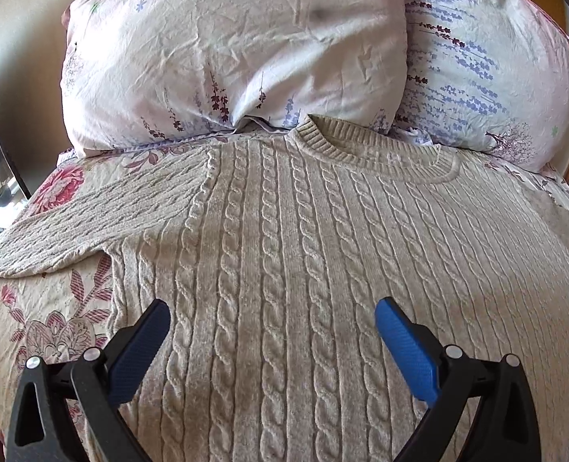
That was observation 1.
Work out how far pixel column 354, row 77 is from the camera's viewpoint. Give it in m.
0.225 m

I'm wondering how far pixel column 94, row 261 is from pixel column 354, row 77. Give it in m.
0.314 m

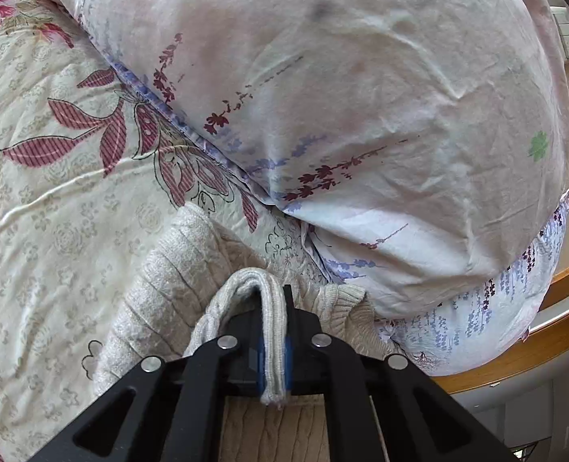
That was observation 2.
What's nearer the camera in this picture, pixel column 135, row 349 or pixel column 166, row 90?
Pixel column 135, row 349

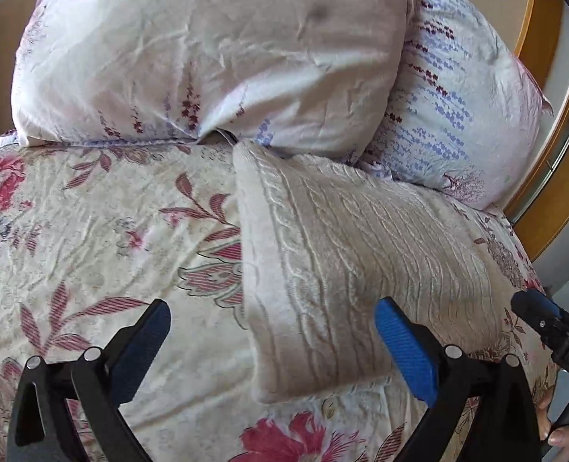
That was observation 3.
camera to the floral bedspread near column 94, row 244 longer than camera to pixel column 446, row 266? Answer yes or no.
No

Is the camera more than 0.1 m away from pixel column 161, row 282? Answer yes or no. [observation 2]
No

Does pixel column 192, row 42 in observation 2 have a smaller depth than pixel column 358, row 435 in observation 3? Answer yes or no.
Yes

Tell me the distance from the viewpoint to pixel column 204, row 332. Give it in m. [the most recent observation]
0.134 m

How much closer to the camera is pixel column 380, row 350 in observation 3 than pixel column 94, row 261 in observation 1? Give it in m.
0.047 m

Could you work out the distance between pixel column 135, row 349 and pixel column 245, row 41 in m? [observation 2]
0.118 m

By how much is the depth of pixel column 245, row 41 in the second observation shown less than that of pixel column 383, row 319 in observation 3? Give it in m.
0.025 m

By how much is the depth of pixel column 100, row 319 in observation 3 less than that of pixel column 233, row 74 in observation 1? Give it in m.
0.113 m

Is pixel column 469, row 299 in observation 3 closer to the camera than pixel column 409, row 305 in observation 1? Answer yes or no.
No

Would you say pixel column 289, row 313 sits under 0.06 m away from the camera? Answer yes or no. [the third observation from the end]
No

